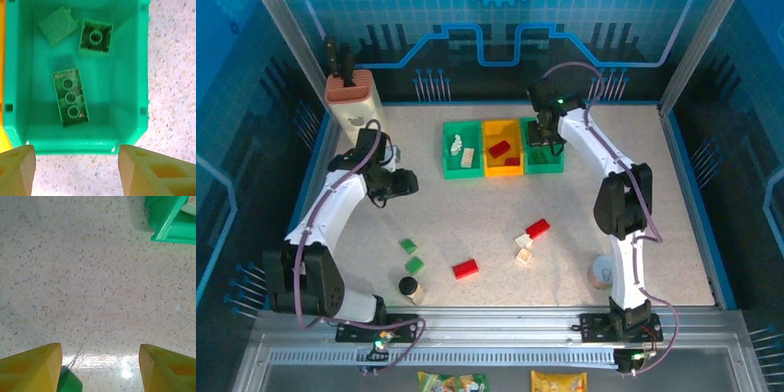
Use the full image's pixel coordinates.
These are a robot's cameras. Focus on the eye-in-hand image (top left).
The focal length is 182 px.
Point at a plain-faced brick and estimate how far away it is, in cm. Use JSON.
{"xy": [59, 26], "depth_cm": 20.9}
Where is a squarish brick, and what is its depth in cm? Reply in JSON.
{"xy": [96, 37], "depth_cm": 19.2}
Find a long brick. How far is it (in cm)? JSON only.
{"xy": [70, 96], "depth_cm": 20.6}
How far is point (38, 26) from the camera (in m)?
0.221
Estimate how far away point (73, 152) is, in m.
0.194
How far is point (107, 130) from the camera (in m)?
0.206
